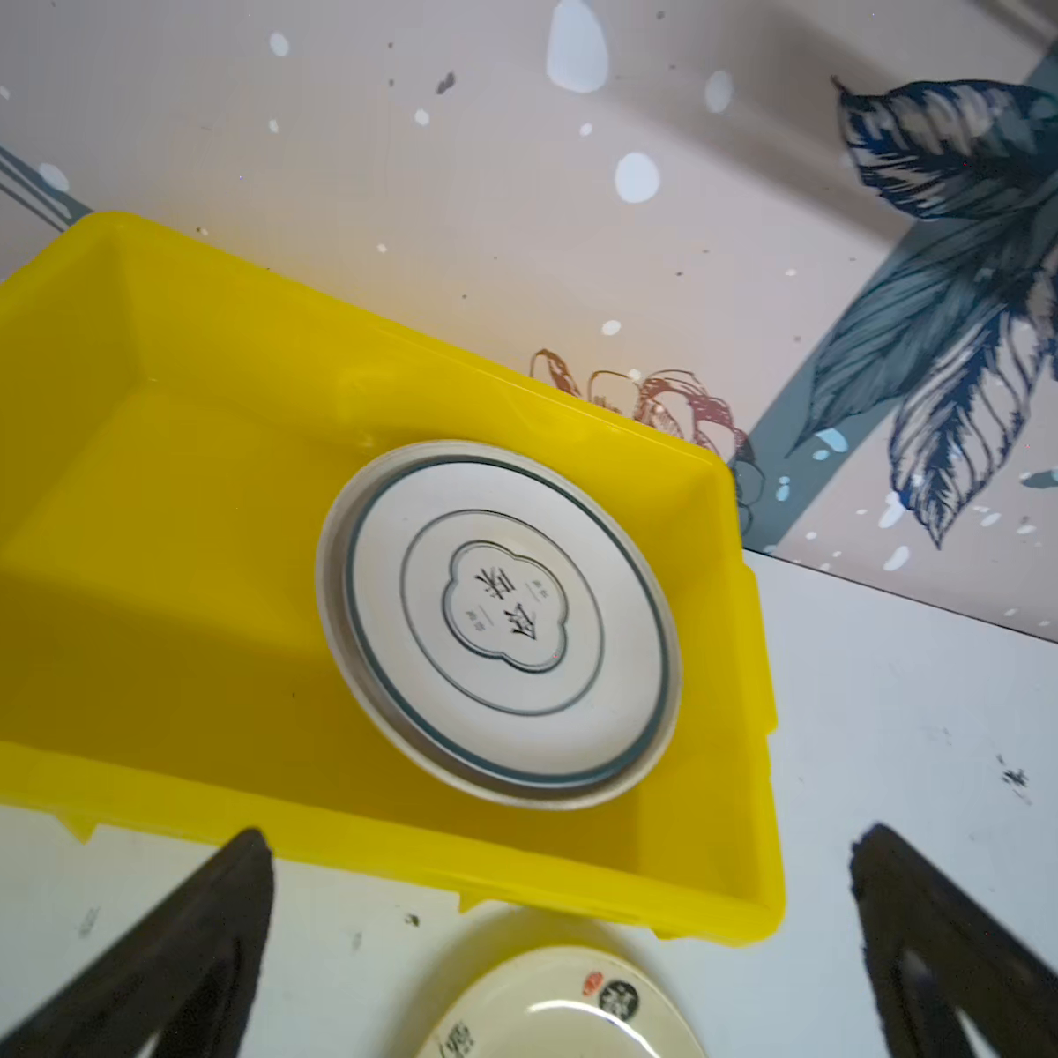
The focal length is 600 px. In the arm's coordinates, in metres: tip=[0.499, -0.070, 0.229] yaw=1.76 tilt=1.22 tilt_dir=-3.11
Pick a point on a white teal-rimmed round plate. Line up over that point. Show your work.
White teal-rimmed round plate: at (490, 600)
Where the gripper would land: (353, 992)
Error right in the image ~ 0.028 m
Error up in the image ~ 0.147 m
Image right, in the arm's axes = (cos(yaw), sin(yaw)) = (cos(1.76), sin(1.76)) = (-0.188, 0.982)
Image up, in the arm's axes = (-sin(yaw), cos(yaw)) = (-0.982, -0.188)
Move = error right * image right + error up * image up = 0.028 * (-0.188, 0.982) + 0.147 * (-0.982, -0.188) = (-0.150, 0.000) m
Goal = tip + move = (0.499, -0.070) + (-0.150, 0.000) = (0.349, -0.070) m
Distance to move = sqrt((-0.150)**2 + 0.000**2) = 0.150 m
Lined up to begin with (within 0.02 m)? 0.150 >= 0.02, so no
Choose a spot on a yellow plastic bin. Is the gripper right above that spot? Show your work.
Yellow plastic bin: at (20, 607)
Where the gripper would land: (353, 992)
Error right in the image ~ -0.173 m
Error up in the image ~ 0.126 m
Image right, in the arm's axes = (cos(yaw), sin(yaw)) = (cos(1.76), sin(1.76)) = (-0.188, 0.982)
Image up, in the arm's axes = (-sin(yaw), cos(yaw)) = (-0.982, -0.188)
Move = error right * image right + error up * image up = -0.173 * (-0.188, 0.982) + 0.126 * (-0.982, -0.188) = (-0.091, -0.194) m
Goal = tip + move = (0.499, -0.070) + (-0.091, -0.194) = (0.408, -0.264) m
Distance to move = sqrt((-0.091)**2 + (-0.194)**2) = 0.214 m
Lined up (within 0.02 m)? 0.214 >= 0.02, so no
